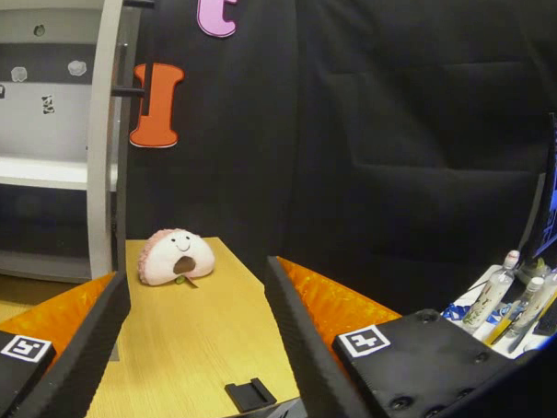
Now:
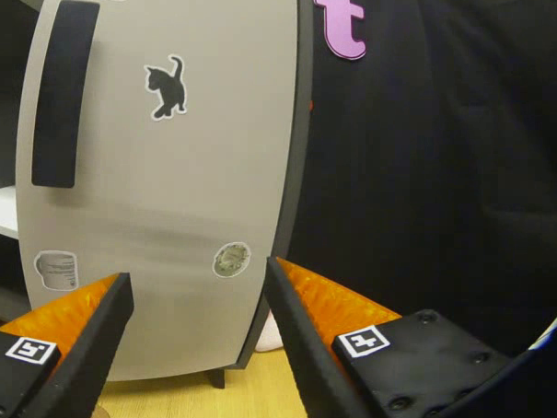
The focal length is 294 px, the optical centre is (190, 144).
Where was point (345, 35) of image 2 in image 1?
[216, 17]
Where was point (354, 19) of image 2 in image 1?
[227, 3]
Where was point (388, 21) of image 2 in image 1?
[260, 4]
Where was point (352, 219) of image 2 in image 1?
[227, 172]
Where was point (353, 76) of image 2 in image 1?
[222, 51]
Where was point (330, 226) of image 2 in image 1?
[208, 179]
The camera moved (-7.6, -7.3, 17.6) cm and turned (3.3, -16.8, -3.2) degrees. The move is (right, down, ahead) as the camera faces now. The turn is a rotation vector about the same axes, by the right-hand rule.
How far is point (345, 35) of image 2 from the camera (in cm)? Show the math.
In image 1: (216, 17)
Lens distortion: too large to triangulate
Depth ≈ 78.5 cm
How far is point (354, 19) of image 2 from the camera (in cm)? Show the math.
In image 1: (227, 3)
Lens distortion: too large to triangulate
Depth ≈ 78.7 cm
